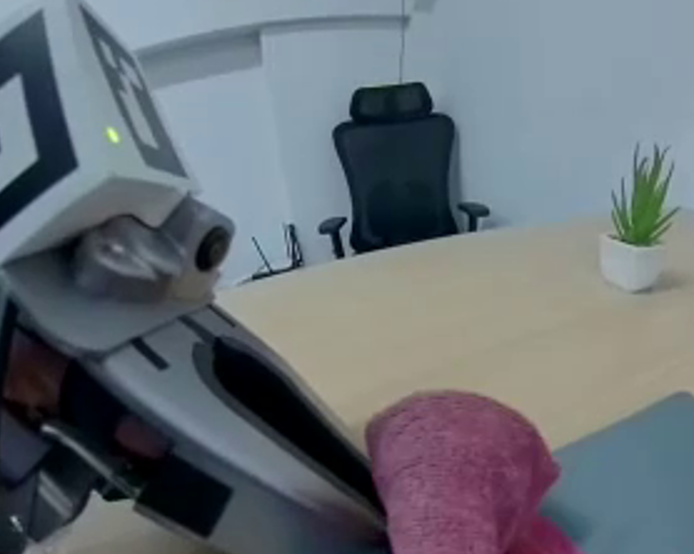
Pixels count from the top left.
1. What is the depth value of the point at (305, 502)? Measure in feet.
0.3 feet
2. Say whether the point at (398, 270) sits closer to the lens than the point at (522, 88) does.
yes
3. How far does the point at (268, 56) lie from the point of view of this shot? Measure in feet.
5.9 feet
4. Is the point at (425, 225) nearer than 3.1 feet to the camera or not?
no
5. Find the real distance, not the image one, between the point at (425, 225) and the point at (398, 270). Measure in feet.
4.6 feet
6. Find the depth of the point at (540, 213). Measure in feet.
4.1 feet
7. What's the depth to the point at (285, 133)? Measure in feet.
6.3 feet
